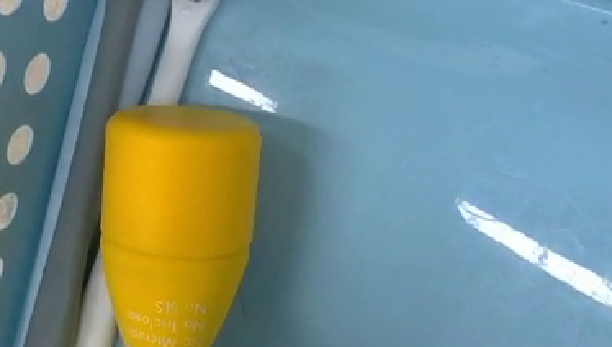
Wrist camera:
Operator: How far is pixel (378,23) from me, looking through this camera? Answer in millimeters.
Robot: 144 millimetres from the camera.
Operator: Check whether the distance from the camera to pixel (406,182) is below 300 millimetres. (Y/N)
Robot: Y
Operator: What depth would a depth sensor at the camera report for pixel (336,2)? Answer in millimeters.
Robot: It's 144 millimetres away.
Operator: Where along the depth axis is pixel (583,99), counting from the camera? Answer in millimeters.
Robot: Maybe 141 millimetres.
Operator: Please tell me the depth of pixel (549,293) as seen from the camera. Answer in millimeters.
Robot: About 147 millimetres.
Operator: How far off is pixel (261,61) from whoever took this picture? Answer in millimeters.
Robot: Its depth is about 148 millimetres.
